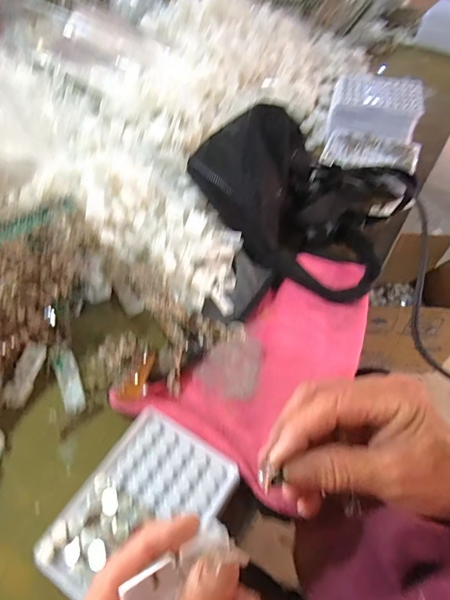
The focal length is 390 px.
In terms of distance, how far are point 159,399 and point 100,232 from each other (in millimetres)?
196

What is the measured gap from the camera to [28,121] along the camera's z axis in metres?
0.432

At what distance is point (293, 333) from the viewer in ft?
1.338

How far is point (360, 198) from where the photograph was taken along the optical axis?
0.566m

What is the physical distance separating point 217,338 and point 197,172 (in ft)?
0.784

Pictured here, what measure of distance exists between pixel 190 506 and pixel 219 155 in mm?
392

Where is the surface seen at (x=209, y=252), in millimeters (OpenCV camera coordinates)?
(-17, -53, 441)

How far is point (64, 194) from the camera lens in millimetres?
431

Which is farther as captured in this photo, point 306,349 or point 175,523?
point 306,349

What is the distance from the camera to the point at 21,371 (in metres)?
0.377

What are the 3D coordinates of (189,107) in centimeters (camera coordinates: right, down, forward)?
(-5.4, -29.7, 60.2)

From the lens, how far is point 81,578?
0.268m

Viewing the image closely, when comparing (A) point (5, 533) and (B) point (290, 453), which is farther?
(A) point (5, 533)

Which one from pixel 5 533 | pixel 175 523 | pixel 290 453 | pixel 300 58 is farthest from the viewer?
pixel 300 58

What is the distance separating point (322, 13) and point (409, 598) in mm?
970

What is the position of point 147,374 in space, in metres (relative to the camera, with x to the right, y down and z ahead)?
(-0.073, 0.071, 0.370)

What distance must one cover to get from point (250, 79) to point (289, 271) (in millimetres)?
411

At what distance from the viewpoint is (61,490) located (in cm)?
33.1

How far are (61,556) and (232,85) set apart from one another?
66.3cm

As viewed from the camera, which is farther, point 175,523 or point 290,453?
point 290,453

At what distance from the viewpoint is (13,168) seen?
44.0 centimetres

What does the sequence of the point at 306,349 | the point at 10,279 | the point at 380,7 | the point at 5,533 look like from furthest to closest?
1. the point at 380,7
2. the point at 306,349
3. the point at 10,279
4. the point at 5,533

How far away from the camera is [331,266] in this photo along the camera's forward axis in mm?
458
